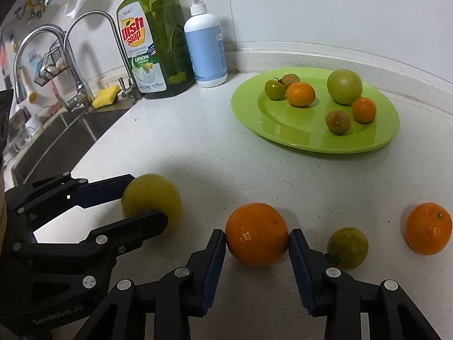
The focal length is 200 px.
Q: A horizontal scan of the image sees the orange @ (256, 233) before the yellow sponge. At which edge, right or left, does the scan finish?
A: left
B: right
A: A
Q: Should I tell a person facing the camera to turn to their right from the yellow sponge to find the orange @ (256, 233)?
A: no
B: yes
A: A
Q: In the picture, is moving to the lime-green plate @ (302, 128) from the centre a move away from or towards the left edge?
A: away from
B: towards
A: A
